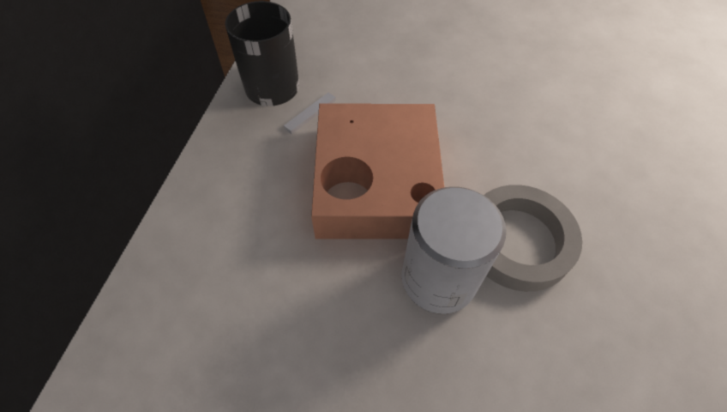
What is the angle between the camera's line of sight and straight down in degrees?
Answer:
~32°
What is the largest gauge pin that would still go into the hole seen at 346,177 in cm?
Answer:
~5 cm
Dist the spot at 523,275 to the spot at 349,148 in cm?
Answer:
~21 cm
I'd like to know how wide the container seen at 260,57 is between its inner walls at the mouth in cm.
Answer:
~7 cm
